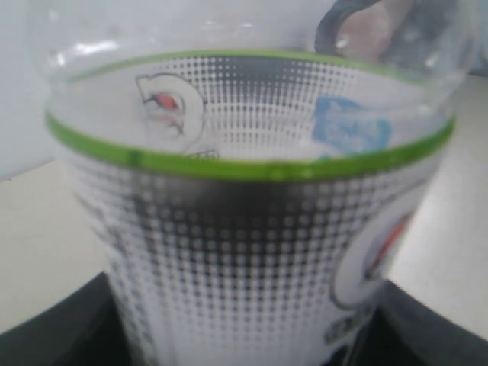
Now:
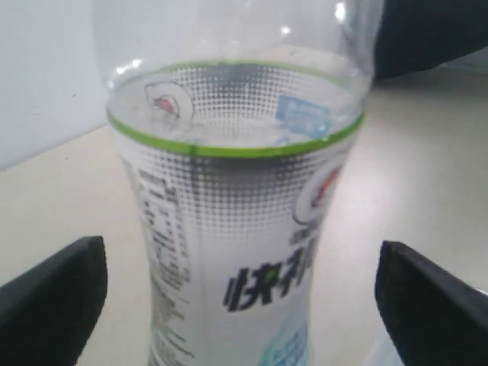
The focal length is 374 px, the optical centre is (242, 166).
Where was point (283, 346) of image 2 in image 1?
out of view
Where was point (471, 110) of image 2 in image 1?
out of view
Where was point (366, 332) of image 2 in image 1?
out of view
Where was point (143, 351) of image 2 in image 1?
out of view
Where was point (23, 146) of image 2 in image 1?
[37, 150]
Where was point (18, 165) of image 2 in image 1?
[31, 170]
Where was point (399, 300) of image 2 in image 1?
on the gripper
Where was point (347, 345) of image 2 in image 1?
out of view
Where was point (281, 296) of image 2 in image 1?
out of view
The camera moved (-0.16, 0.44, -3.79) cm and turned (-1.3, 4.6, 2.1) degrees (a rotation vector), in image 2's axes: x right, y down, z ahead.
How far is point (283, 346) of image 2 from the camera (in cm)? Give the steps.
In image 1: out of view, so can't triangulate
Depth by eye ~ 12.7 cm
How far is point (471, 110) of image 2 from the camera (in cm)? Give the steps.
In image 1: out of view, so can't triangulate
Depth by eye ~ 53.0 cm
